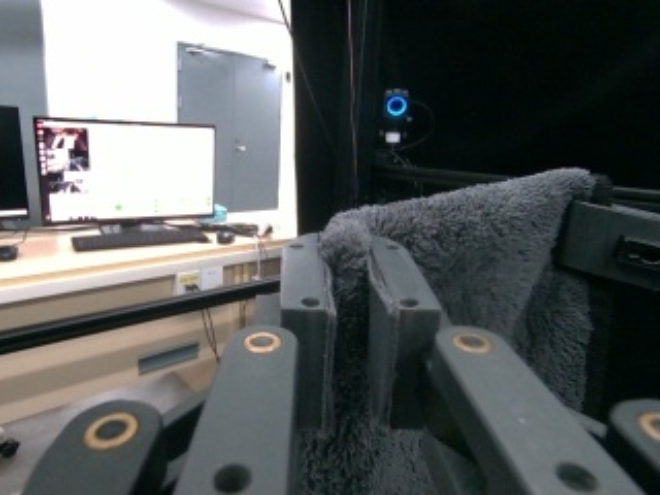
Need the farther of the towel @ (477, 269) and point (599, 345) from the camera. Point (599, 345).
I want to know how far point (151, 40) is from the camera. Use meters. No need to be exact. 3.96 m.
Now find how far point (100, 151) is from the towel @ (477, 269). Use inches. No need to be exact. 62 in.
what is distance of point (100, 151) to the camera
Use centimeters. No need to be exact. 146 cm.
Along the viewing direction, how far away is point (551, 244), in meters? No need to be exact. 0.17 m.
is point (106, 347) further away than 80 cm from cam Yes.
